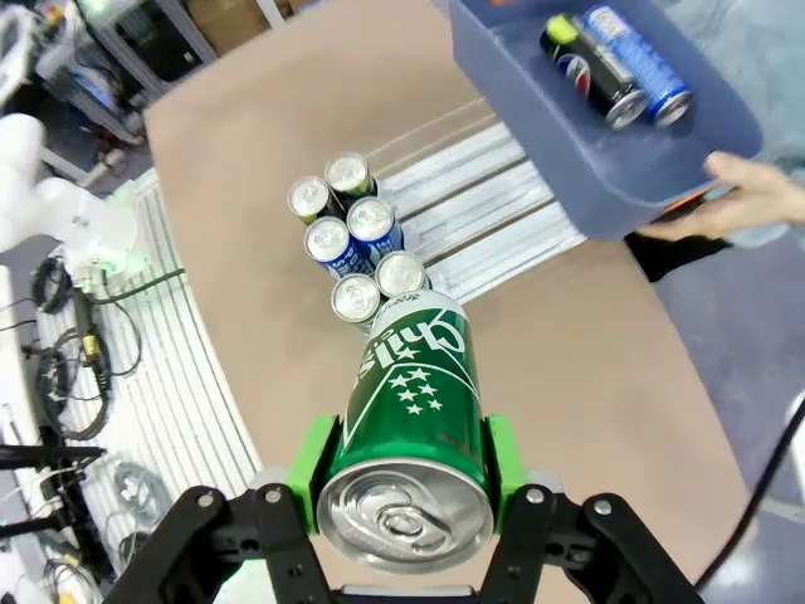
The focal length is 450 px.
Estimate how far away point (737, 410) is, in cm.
130.0
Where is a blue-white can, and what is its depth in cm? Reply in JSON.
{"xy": [331, 246], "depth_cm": 48.4}
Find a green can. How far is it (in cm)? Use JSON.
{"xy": [404, 506], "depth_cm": 10.5}
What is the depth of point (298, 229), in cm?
65.3
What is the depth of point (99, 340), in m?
0.812
